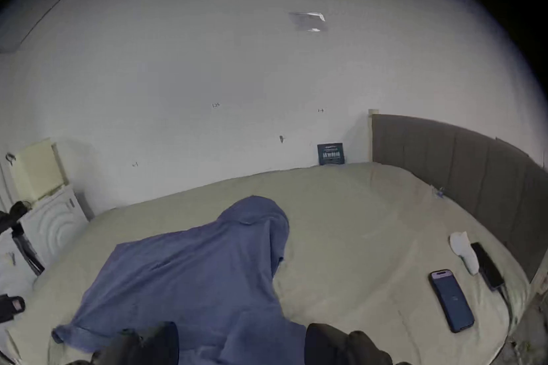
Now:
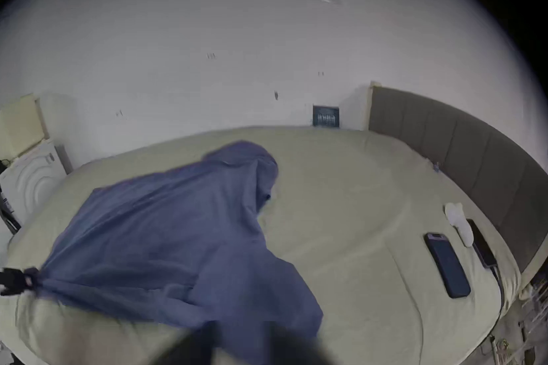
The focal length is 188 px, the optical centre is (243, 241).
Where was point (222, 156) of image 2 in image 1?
[237, 214]
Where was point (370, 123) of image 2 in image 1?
[374, 154]
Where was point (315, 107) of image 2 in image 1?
[319, 146]
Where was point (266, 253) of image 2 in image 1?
[281, 319]
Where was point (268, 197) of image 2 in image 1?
[281, 259]
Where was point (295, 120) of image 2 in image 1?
[302, 161]
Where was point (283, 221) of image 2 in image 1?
[296, 282]
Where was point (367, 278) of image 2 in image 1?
[372, 329]
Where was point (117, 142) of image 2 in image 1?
[135, 191]
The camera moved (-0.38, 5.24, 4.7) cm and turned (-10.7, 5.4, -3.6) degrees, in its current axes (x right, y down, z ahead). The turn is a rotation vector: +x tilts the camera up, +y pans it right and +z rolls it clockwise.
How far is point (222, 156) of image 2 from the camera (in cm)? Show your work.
Same point in image 1: (237, 214)
Lens distortion: too large to triangulate
Estimated depth ≈ 50.5 cm
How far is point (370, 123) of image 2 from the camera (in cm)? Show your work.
Same point in image 1: (374, 154)
Lens distortion: too large to triangulate
Estimated depth ≈ 81.1 cm
